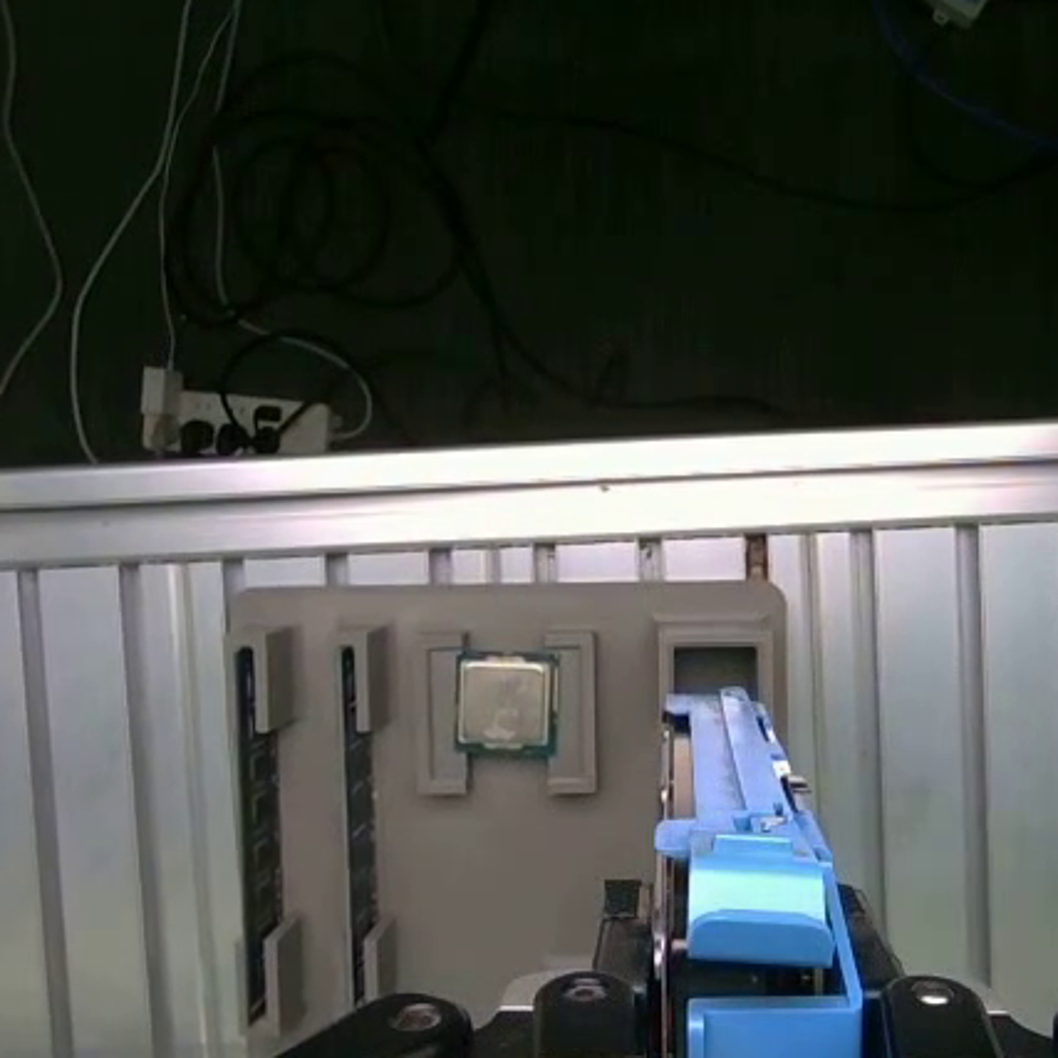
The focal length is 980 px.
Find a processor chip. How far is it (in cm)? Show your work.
Pixel: (506, 687)
Edges: (504, 751), (508, 655)
Apparent size = sqrt((508 - 504)**2 + (751 - 655)**2) = 96 px
Physical size ~ 3.5 cm
Distance from the camera = focal length * physical size / apparent size = 980 * 3.5 / 96 = 35.7 cm
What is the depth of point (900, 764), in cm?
37.6
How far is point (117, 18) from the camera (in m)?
1.202
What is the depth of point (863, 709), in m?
0.375
